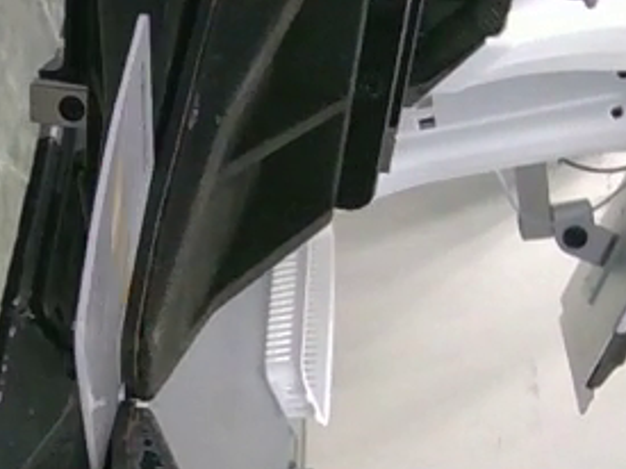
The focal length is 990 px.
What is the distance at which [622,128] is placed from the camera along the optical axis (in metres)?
0.483

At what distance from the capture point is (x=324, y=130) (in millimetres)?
190

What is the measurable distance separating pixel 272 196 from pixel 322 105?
0.064ft

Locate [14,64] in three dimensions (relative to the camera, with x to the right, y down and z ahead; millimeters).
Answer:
(-168, -95, 541)

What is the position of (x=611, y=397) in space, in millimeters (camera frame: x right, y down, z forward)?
(528, 298, 1864)

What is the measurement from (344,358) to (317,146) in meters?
1.551

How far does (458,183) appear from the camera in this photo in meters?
1.347

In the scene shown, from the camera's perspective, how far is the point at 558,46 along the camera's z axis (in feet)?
1.183

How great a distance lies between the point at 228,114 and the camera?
0.491ft

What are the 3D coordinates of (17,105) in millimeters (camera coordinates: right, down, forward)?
(-166, -72, 537)

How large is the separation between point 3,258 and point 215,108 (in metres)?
0.376

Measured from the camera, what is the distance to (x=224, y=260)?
173 millimetres

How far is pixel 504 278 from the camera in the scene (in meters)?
1.533

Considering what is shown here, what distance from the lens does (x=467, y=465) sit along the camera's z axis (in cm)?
210.5

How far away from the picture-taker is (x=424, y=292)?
1.560 metres

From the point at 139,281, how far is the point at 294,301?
0.832 meters
